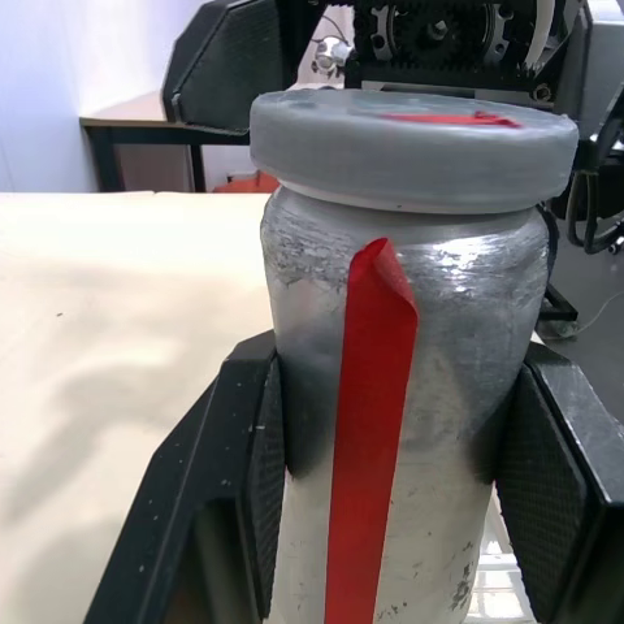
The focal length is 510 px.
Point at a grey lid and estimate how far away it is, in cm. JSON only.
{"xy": [342, 146], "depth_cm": 6.3}
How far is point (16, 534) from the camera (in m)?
0.248
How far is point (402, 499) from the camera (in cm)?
7.9
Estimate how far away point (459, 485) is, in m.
0.081
